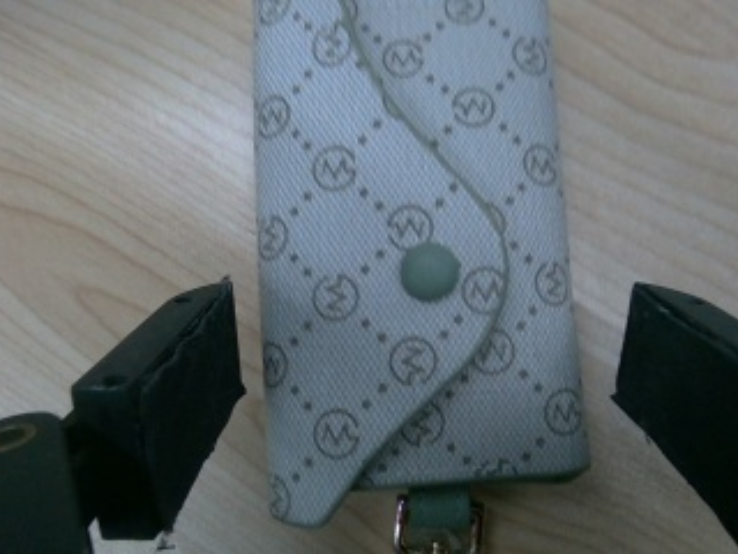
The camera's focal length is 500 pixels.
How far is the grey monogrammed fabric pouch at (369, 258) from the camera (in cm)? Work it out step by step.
Physical span ≈ 5.9 cm
Edge pixels: (261, 264), (565, 249)
Span in the image = √((565 − 261)² + (264 − 249)²) = 304 px
Distance = focal length × physical span / span in the image = 500 × 5.9 / 304 = 9.7 cm
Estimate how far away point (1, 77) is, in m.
0.123
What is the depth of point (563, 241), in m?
0.100
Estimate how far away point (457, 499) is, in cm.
9.8
